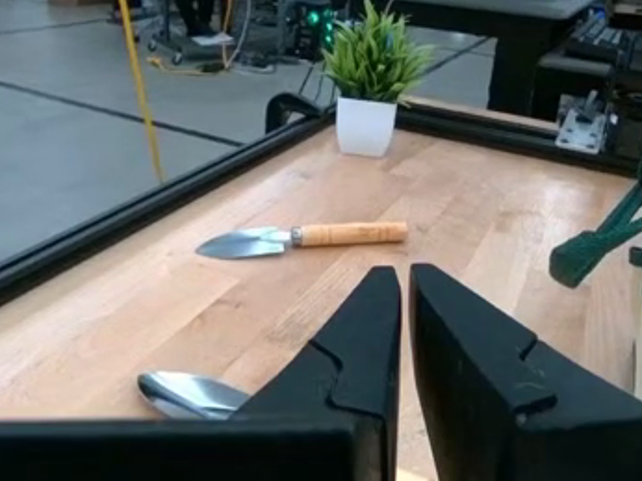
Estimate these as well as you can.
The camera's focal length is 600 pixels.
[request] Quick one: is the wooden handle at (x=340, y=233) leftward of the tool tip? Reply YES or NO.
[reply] YES.
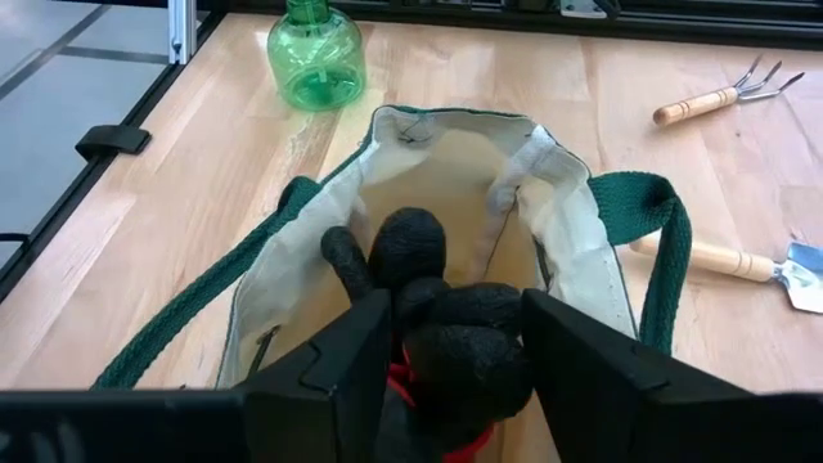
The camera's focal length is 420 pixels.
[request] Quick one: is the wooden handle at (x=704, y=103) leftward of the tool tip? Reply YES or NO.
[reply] NO.
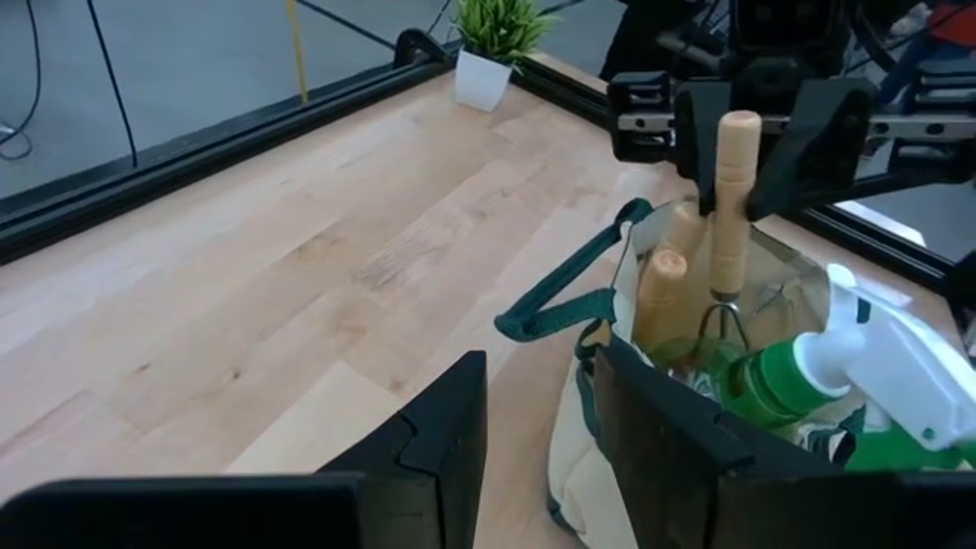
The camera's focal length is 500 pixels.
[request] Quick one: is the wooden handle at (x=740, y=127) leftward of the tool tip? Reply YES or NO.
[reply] NO.
